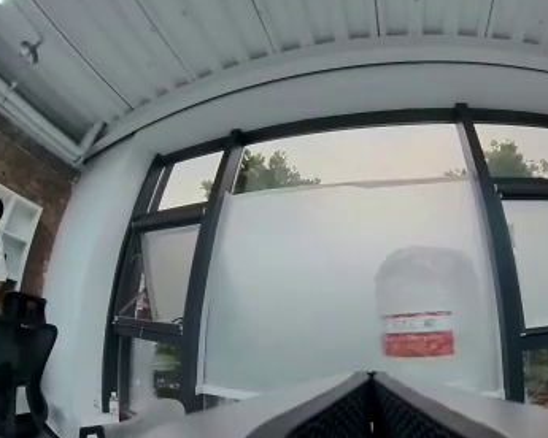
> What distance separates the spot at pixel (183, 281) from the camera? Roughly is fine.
About 68 inches from the camera.
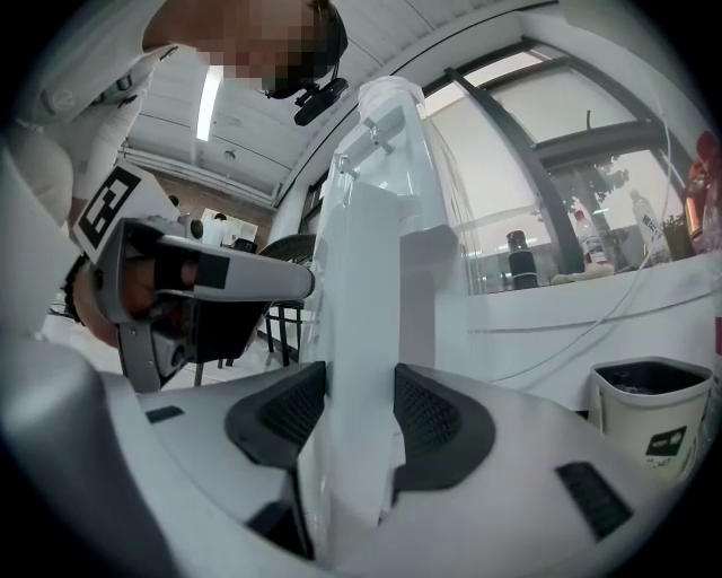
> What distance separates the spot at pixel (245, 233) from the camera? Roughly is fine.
About 105 inches from the camera.
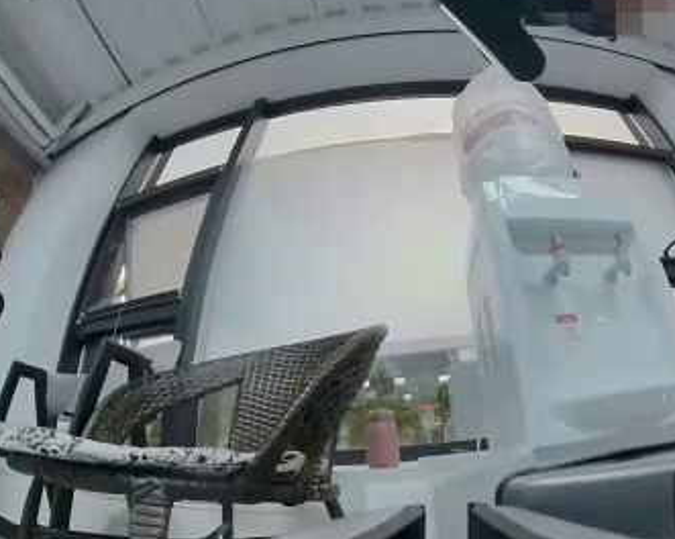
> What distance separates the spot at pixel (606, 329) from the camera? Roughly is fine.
About 13 inches from the camera.
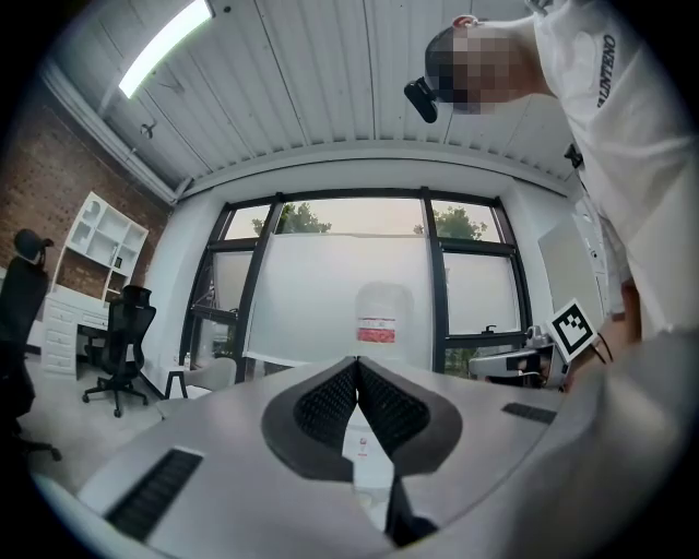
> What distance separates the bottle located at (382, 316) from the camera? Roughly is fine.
About 26 inches from the camera.
